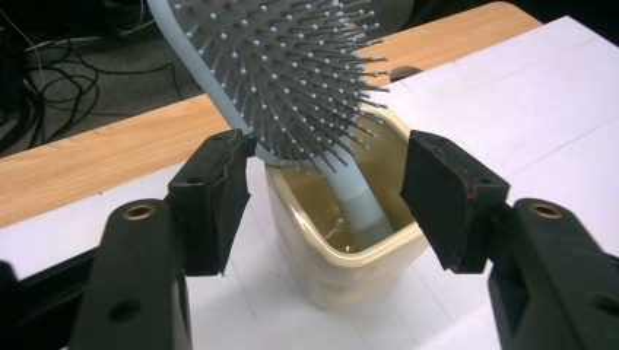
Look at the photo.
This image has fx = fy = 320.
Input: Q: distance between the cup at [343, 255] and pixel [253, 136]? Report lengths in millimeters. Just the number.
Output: 63
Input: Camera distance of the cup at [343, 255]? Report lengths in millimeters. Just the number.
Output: 136
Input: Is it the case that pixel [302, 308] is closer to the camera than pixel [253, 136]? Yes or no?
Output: no
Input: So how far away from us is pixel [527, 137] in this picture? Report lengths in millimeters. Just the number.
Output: 315
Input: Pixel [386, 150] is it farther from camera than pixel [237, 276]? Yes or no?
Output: no
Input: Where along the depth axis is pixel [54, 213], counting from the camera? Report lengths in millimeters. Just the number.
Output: 261
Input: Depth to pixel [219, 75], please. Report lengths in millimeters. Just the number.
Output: 117
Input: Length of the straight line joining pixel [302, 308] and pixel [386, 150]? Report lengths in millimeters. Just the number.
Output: 125
